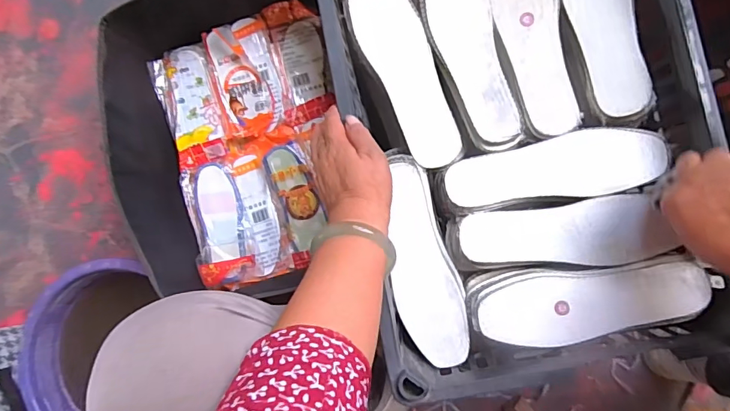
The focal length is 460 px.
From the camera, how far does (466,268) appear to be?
0.517 m

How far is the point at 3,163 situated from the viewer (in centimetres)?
81.1

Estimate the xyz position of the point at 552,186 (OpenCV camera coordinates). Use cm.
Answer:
(20.4, -2.1, 50.3)

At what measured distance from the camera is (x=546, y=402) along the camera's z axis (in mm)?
689

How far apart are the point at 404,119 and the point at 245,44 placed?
336mm

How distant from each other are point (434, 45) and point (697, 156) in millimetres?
279

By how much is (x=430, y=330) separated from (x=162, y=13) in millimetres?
545

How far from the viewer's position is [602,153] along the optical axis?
49.3 centimetres

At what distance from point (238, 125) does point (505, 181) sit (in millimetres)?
416

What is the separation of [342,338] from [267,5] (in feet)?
1.862

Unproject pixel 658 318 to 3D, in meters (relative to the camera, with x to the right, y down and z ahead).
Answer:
(0.286, 0.110, 0.451)

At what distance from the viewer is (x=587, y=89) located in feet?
1.666

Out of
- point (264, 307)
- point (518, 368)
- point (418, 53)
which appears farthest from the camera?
point (418, 53)

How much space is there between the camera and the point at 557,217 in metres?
0.498

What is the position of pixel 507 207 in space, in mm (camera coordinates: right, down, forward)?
(160, 2, 519)

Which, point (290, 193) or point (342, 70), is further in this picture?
point (290, 193)

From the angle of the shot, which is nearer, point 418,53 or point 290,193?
point 418,53

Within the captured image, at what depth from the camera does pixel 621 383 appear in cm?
67.2

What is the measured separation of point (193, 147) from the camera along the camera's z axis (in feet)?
2.297

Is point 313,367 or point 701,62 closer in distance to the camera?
point 313,367

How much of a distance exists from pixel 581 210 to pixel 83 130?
2.601ft

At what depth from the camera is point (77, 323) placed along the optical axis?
73.5cm

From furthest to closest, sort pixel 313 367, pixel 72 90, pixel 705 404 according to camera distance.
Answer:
1. pixel 72 90
2. pixel 705 404
3. pixel 313 367
